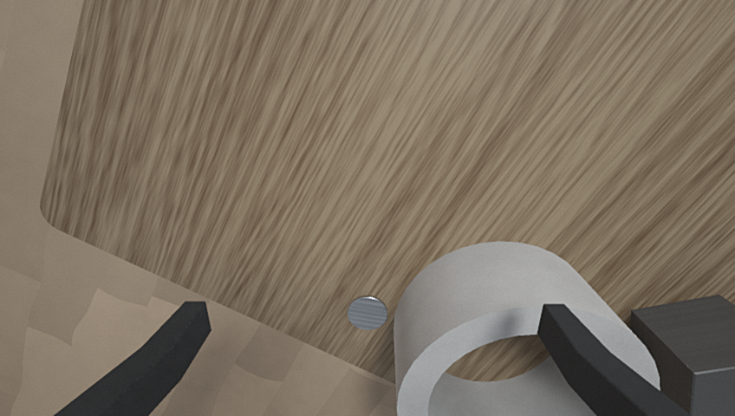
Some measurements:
Input: Depth to the cube located at (692, 352), please.
Output: 15.1cm
Input: Is the distance from the camera to the spot at (414, 155) greater than the distance to the coin located at (367, 312)? Yes or no?
Output: no
Input: quick q: the spot at (243, 377) farther from cam than the spot at (572, 146)? Yes or no?
Output: yes
Input: For the log: distance between the cube located at (692, 352) and the coin located at (367, 312)?
Output: 14.0cm
